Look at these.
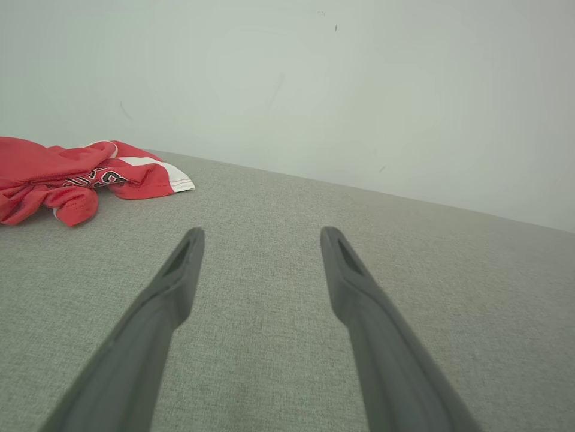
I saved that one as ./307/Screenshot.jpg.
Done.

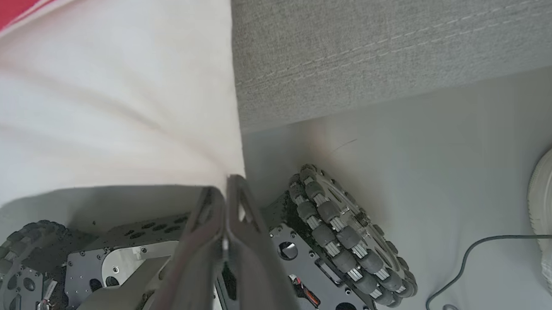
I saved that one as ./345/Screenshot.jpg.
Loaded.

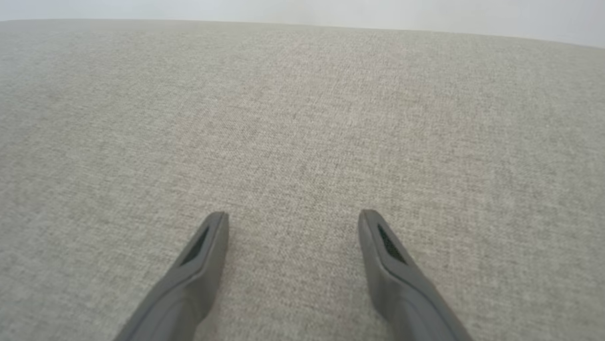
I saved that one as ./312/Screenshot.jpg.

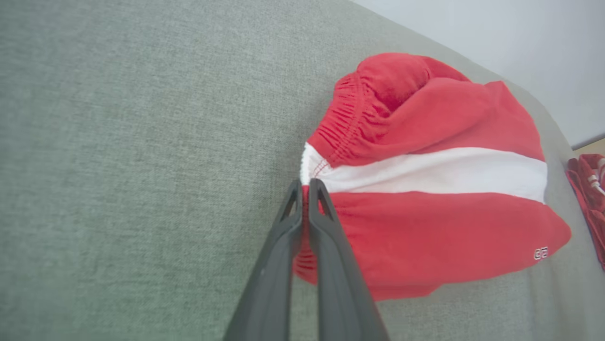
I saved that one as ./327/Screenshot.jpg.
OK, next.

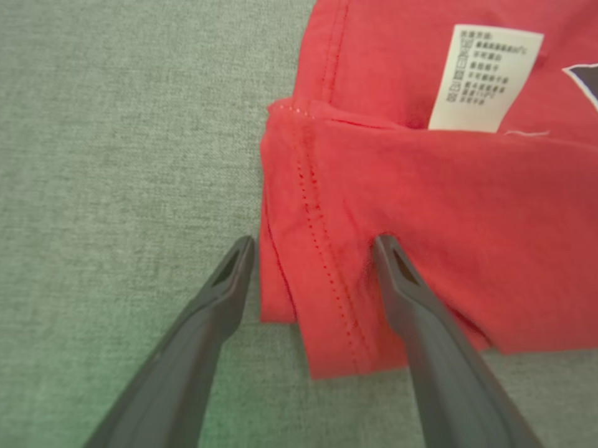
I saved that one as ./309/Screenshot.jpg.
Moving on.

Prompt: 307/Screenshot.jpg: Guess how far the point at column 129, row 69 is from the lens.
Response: The estimated depth of the point at column 129, row 69 from the camera is 570 mm.

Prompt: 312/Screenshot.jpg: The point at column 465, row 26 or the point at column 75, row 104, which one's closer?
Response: Comparing the point at column 75, row 104 and the point at column 465, row 26, the smaller distance from the camera belongs to the point at column 75, row 104.

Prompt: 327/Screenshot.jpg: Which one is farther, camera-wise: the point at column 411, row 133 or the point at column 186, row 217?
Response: Of the two, the point at column 411, row 133 and the point at column 186, row 217, the farther is the point at column 411, row 133.

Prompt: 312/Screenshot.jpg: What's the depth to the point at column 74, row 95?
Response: Seen from the camera, the point at column 74, row 95 lies at a depth of 187 mm.

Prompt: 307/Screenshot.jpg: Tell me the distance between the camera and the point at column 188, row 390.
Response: In camera coordinates, the point at column 188, row 390 has a depth of 171 mm.

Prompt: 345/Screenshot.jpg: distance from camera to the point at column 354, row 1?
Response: The camera is separated from the point at column 354, row 1 by 150 mm.

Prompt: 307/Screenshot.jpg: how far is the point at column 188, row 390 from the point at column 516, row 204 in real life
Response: The segment joining the point at column 516, row 204 and the point at column 188, row 390 has a length of 836 mm.

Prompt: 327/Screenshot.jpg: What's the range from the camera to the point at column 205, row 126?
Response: The z-distance from the camera to the point at column 205, row 126 is 137 mm.

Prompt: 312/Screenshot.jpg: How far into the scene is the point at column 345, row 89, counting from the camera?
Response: The depth of the point at column 345, row 89 is 175 mm.

